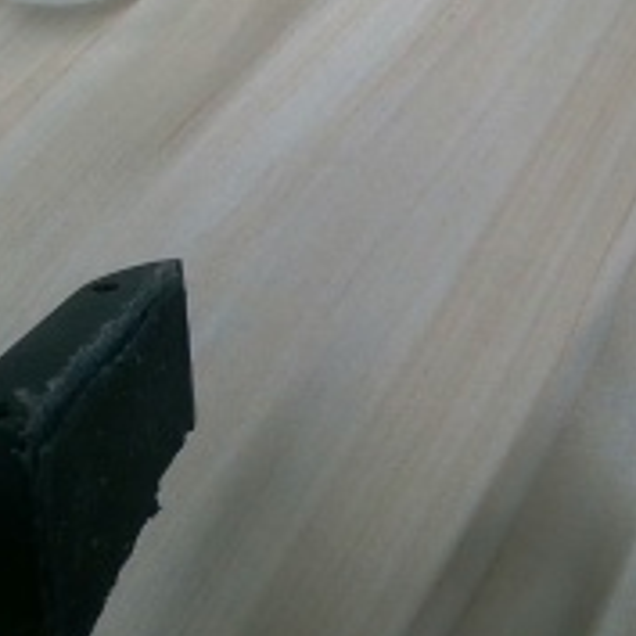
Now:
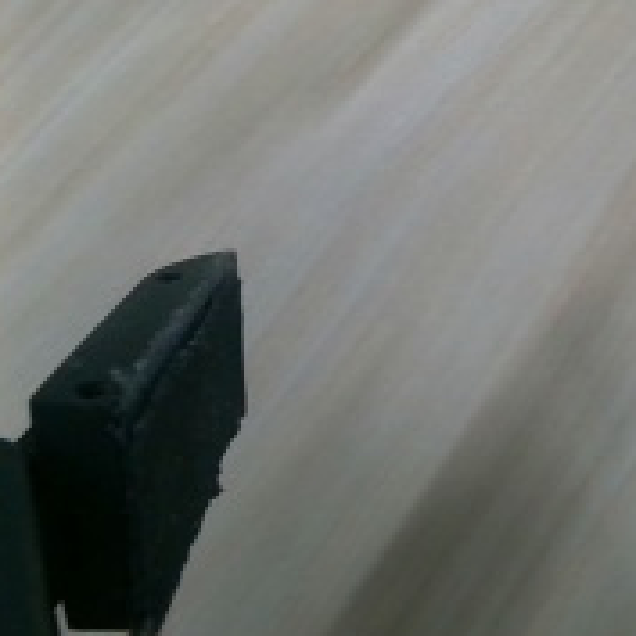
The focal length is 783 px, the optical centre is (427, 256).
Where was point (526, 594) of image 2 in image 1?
out of view
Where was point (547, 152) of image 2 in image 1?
[385, 228]
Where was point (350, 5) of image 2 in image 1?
[164, 70]
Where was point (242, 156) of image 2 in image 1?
[32, 250]
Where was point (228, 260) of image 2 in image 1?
on the gripper
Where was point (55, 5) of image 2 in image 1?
out of view
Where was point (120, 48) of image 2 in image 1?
out of view
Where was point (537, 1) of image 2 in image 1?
[375, 57]
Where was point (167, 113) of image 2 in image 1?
out of view
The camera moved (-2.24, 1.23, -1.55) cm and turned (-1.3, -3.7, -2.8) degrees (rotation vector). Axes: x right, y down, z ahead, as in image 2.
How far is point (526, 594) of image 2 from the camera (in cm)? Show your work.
In image 1: out of view, so can't triangulate
Depth by eye: about 12.6 cm
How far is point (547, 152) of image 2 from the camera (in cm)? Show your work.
In image 1: (385, 228)
Lens distortion: small
With the camera's turn undone = (385, 228) rotated by (1.3, 3.7, 2.8) degrees = (437, 209)
Disparity in x = 437 - 547 = -110 px
Pixels from centre = 437 - 427 = 10 px
Depth = (focal length * move right - pixels from centre * move ahead) / disparity = (783 * (-2.24) - 10 * (-1.55)) / (-110) = (-1753.92 - (-15.5)) / (-110) = -1738.42 / (-110) = 15.8 cm
